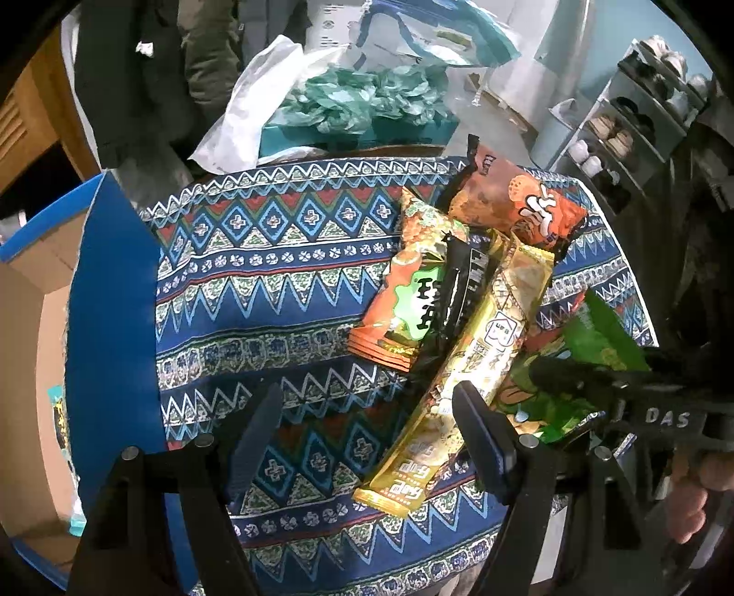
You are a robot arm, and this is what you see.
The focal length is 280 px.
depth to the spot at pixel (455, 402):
4.2 inches.
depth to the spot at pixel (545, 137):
35.1 inches.
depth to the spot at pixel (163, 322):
7.6 inches.
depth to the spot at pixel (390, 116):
12.9 inches.
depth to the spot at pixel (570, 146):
30.4 inches.
